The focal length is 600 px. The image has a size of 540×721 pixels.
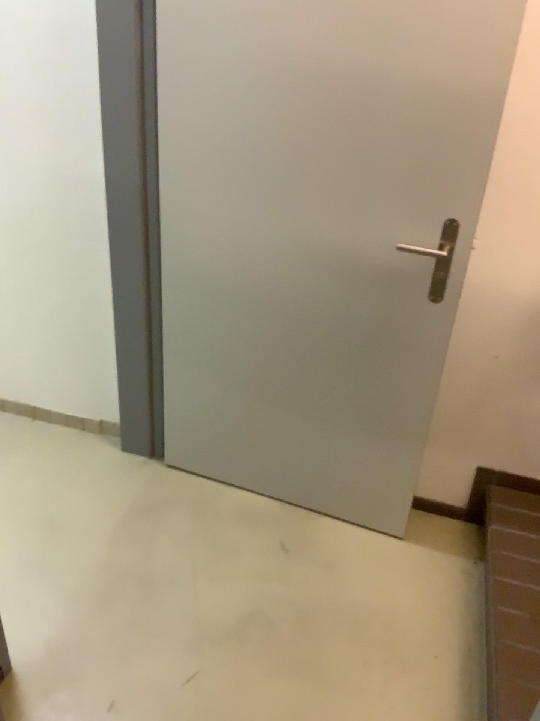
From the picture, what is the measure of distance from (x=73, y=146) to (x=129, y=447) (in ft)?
3.69

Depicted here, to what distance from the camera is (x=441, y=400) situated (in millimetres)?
1995

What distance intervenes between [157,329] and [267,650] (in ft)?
3.53

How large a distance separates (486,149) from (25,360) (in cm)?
188

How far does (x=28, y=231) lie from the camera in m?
2.16

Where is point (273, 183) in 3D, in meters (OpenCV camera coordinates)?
(0.01, -0.48, 1.70)

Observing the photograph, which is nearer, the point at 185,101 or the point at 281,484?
the point at 185,101

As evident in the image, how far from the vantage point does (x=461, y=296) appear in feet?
5.94

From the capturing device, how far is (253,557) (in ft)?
6.35

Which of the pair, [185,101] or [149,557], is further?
[149,557]

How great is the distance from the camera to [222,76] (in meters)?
1.63

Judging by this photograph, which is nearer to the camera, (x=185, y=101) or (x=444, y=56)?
(x=444, y=56)

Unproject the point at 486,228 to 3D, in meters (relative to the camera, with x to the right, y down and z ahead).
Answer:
(0.62, -0.35, 1.72)

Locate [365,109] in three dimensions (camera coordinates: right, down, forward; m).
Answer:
(0.25, -0.61, 1.53)

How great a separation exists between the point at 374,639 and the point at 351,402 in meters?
0.68

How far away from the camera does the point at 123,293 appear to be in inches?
83.8

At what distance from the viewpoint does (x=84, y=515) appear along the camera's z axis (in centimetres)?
206

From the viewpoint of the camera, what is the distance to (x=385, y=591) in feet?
6.07

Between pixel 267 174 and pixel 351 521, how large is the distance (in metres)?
1.19

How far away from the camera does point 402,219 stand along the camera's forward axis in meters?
1.62

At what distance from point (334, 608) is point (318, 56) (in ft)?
4.99

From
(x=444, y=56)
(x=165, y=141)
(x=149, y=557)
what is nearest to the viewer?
(x=444, y=56)

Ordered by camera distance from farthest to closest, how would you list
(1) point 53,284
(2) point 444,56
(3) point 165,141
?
(1) point 53,284 → (3) point 165,141 → (2) point 444,56
